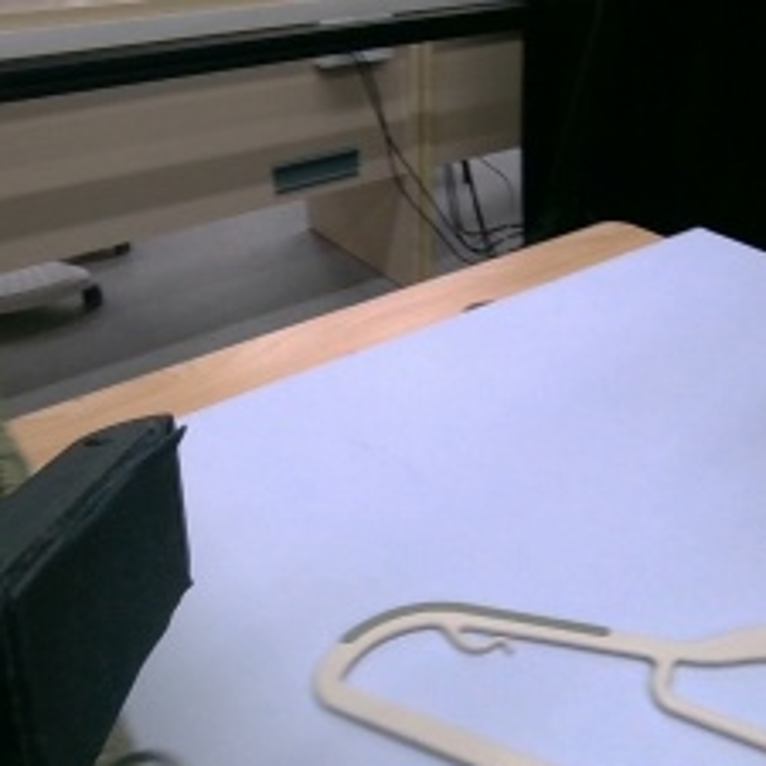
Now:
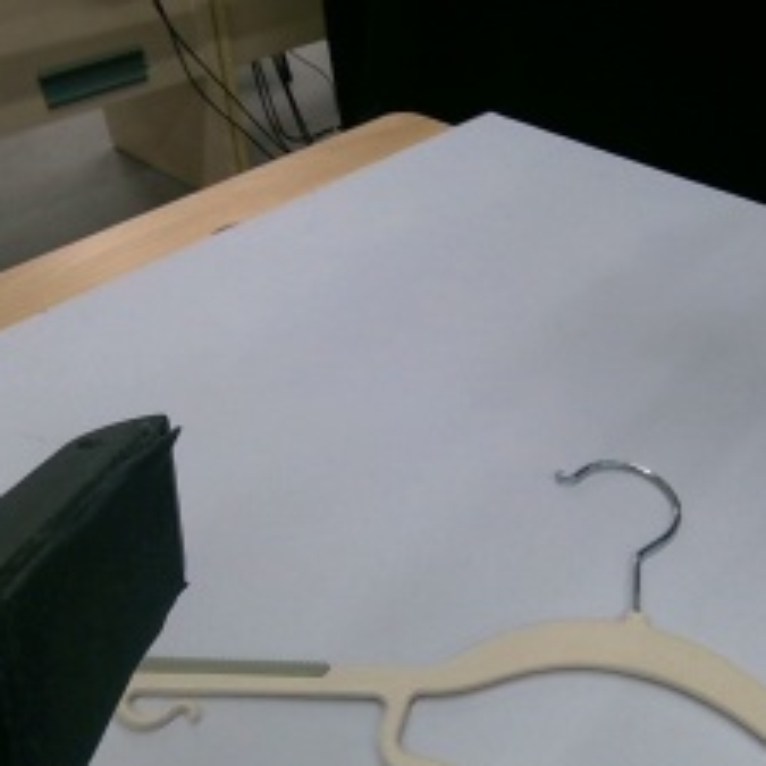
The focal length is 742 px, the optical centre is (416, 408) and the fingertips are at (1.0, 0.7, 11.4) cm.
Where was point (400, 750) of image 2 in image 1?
[670, 697]
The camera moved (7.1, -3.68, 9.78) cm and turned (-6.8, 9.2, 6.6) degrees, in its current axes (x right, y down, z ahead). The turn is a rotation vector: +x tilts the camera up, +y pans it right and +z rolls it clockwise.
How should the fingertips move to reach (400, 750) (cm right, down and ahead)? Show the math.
In image 1: (670, 697)
Lens distortion: small
Without the rotation = (670, 697) rotated by (6.8, -9.2, -6.6) degrees = (560, 568)
Disparity in y = 568 - 750 = -182 px
Pixels from centre = 568 - 408 = 160 px
Depth = (focal length × move down - pixels from centre × move ahead) / disparity = (742 × (-3.68) - 160 × 9.78) / (-182) = (-2730.56 - 1564.8) / (-182) = -4295.36 / (-182) = 23.6 cm
Right of the camera = (x - centre x) × depth / focal length = (400 - 416) × 23.6 / 742 = -0.5 cm
Down from the camera = (y - centre y) × depth / focal length = (750 - 408) × 23.6 / 742 = 10.9 cm
From the fingertips = (right, down, depth) - fingertips = (-0.5, 10.9, 23.6) - (1.0, 0.7, 11.4) = (-1.5, 10.2, 12.2) cm
If I closed now, would that point be between the fingertips? no
